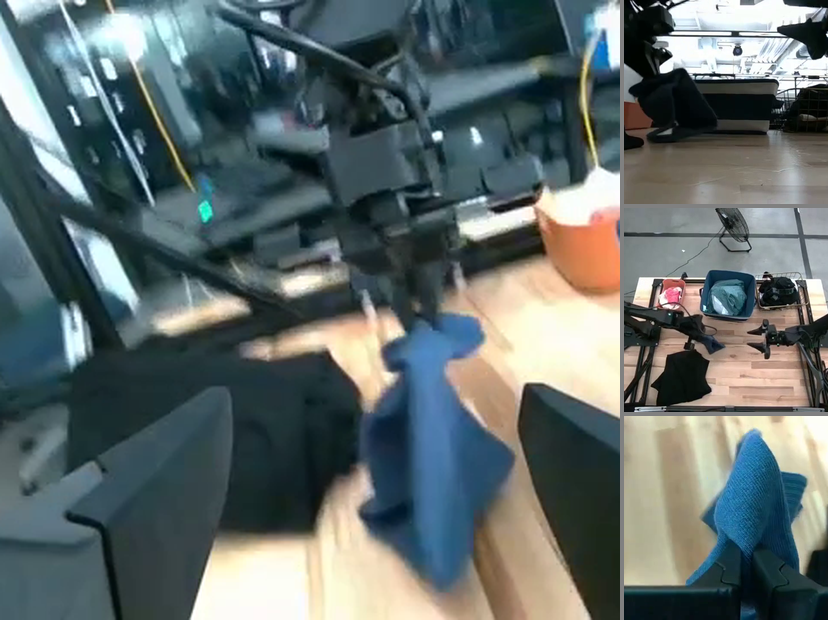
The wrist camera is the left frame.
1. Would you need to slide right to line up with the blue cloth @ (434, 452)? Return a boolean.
true
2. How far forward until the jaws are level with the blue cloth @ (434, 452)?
~159 millimeters
